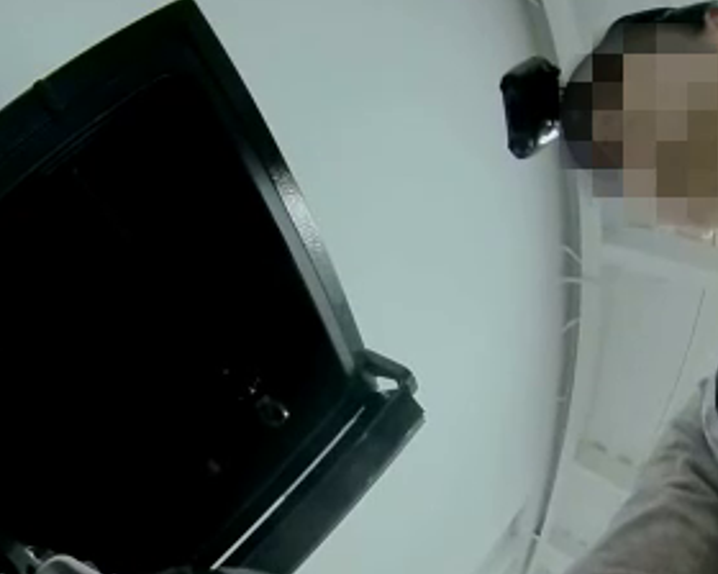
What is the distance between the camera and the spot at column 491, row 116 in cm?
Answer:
approximately 134.7 centimeters
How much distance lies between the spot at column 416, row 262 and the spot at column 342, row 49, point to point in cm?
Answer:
approximately 54.1 centimeters
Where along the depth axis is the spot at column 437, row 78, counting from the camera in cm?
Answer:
approximately 109.4 centimeters
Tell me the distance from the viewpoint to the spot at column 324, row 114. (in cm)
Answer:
approximately 80.4 centimeters
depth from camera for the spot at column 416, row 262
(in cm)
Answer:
approximately 110.5 centimeters
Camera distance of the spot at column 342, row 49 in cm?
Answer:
approximately 82.6 centimeters
